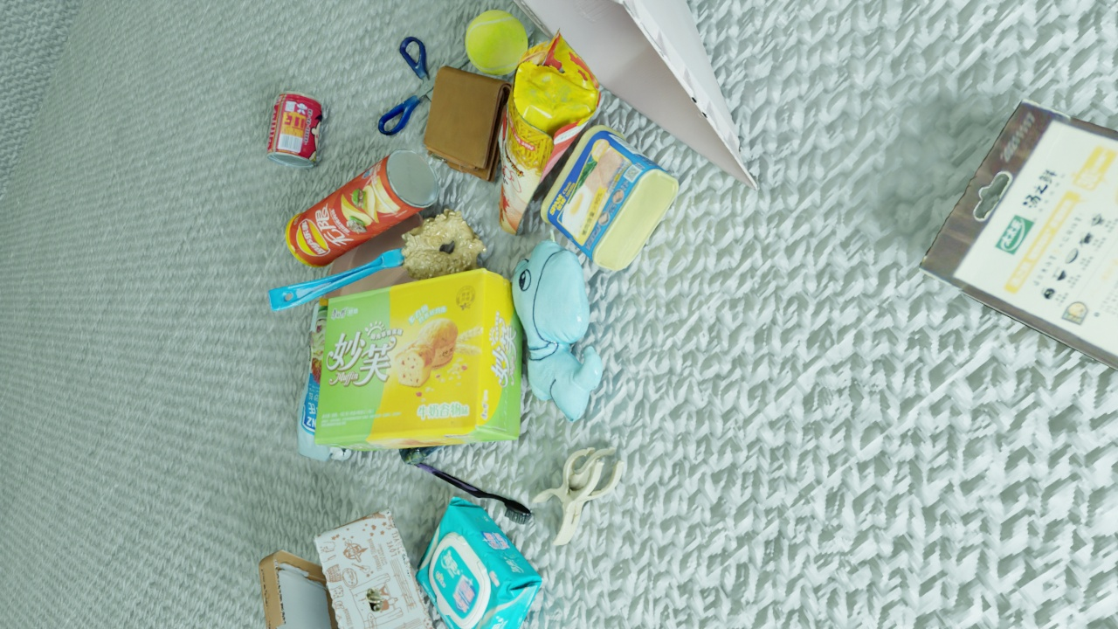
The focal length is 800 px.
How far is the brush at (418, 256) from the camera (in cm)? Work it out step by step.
Edge pixels: (271, 311), (467, 223)
Physical span across the view ≈ 23.0 cm
Apparent span = sqrt((467 - 271)^2 + (311 - 223)^2) = 215 px
Distance = focal length * physical span / apparent span = 800 * 23.0 / 215 = 85.6 cm
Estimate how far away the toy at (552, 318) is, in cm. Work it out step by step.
Edge pixels: (537, 244), (576, 420)
Physical span across the view ≈ 16.3 cm
Apparent span = sqrt((576 - 537)^2 + (420 - 244)^2) = 180 px
Distance = focal length * physical span / apparent span = 800 * 16.3 / 180 = 72.4 cm
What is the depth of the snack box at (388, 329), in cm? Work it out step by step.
Edge pixels: (322, 359), (522, 359)
Physical span across the view ≈ 19.9 cm
Apparent span = 522 - 322 = 200 px
Distance = focal length * physical span / apparent span = 800 * 19.9 / 200 = 79.6 cm
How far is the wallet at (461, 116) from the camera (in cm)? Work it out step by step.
Edge pixels: (475, 73), (456, 170)
Physical span across the view ≈ 10.9 cm
Apparent span = sqrt((475 - 456)^2 + (170 - 73)^2) = 99 px
Distance = focal length * physical span / apparent span = 800 * 10.9 / 99 = 88.1 cm
